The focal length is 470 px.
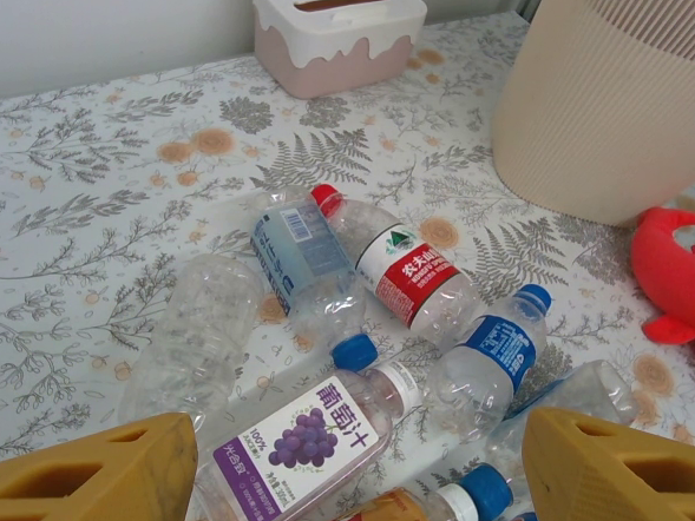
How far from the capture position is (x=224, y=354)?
0.322m

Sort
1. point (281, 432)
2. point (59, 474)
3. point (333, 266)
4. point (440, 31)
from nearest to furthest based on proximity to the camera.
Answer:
1. point (59, 474)
2. point (281, 432)
3. point (333, 266)
4. point (440, 31)

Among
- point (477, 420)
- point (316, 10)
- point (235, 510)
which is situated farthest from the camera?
point (316, 10)

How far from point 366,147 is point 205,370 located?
12.34 inches

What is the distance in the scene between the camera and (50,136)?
444 millimetres

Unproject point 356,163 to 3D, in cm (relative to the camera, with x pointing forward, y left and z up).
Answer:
(50.7, -1.0, 10.6)

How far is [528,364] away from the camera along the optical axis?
34.9 cm

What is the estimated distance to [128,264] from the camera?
0.383 metres

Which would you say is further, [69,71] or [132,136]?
[69,71]

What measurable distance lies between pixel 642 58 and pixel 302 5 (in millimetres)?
345

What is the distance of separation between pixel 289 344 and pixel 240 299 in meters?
0.060

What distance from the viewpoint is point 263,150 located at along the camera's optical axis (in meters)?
0.491

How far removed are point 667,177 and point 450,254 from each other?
0.731ft

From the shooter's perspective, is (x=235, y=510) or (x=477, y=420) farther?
(x=477, y=420)

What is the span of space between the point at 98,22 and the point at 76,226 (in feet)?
0.833

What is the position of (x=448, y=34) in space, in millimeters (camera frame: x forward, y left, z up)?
(716, -158, 351)

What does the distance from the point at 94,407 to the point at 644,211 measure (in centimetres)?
55.0

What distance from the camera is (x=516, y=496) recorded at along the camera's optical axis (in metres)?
0.321

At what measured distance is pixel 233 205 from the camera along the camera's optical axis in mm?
440

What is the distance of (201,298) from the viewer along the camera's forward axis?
33.6 cm

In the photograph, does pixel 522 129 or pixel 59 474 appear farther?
pixel 522 129

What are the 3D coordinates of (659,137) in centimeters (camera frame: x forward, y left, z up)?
(40.3, -27.4, 10.9)

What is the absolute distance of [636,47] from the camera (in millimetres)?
354
